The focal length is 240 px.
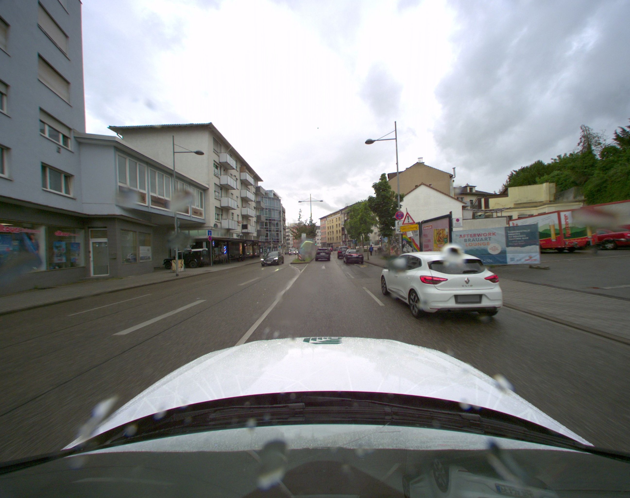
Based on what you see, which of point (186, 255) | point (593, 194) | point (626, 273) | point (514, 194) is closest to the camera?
point (626, 273)

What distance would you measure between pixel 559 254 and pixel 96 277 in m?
28.3

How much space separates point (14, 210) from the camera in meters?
10.5

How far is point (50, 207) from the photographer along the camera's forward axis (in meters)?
11.7

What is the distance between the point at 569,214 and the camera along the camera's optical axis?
47.1 feet

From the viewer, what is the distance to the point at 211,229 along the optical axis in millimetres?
27437

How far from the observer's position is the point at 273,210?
2650 inches

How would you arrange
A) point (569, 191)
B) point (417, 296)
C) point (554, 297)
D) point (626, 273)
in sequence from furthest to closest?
point (569, 191) → point (626, 273) → point (554, 297) → point (417, 296)

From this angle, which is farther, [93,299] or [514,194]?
[514,194]

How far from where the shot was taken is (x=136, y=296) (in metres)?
9.09

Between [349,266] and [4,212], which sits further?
[349,266]

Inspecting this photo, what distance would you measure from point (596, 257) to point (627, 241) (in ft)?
17.2

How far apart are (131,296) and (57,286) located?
23.3 ft

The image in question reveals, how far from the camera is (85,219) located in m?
14.9

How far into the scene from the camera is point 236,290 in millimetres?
8706

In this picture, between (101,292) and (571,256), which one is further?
(571,256)

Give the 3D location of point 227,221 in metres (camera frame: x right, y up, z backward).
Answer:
(-11.69, 3.27, -29.93)

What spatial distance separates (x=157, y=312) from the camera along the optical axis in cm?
599

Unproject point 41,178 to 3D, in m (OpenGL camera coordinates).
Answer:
(-14.10, 3.43, -11.94)

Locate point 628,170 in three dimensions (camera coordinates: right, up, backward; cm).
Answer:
(3705, 915, -2824)

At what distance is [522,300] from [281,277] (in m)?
9.87

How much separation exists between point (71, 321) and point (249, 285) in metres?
5.23

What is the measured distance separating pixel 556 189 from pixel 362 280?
176ft
